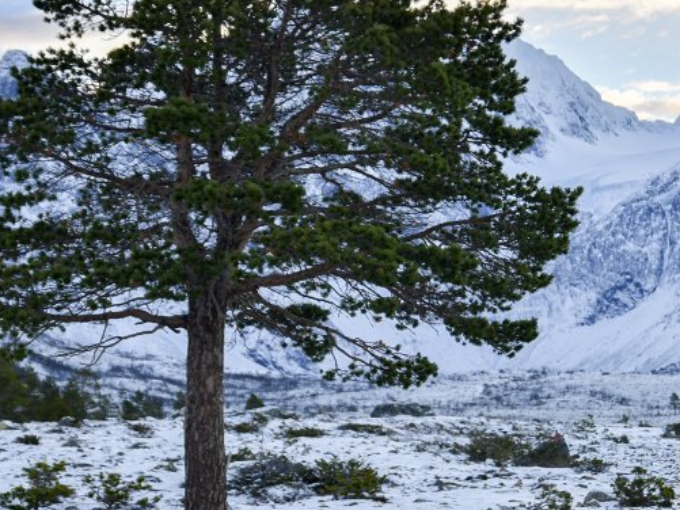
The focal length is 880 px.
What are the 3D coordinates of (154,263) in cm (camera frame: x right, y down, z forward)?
(-250, 11, 1248)

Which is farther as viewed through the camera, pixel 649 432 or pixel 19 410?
pixel 19 410

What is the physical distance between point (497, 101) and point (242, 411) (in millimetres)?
29448

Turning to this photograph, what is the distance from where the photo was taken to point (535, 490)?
2340 centimetres

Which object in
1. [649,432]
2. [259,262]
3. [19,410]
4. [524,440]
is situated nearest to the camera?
[259,262]

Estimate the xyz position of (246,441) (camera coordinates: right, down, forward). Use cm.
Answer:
(-329, 670, 3266)

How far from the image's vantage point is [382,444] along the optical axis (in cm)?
3279

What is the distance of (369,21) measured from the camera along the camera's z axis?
43.0ft

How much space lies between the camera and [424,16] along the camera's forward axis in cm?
1363

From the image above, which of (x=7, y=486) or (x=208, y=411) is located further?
(x=7, y=486)

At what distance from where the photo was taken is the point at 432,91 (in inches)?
524

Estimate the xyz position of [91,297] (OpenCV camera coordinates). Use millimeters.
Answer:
(-3599, 617, 13535)

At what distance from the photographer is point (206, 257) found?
12.9m

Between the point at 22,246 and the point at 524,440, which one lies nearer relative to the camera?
the point at 22,246

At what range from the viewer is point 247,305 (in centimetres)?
1446

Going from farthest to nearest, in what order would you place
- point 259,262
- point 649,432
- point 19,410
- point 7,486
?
point 19,410
point 649,432
point 7,486
point 259,262

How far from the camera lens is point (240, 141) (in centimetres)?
1213

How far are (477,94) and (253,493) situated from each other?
13946 millimetres

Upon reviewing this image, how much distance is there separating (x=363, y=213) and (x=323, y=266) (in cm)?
106

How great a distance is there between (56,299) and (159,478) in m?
13.4

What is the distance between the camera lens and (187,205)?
43.7ft

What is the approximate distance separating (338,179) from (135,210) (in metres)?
3.41

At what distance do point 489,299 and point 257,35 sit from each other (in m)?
5.50
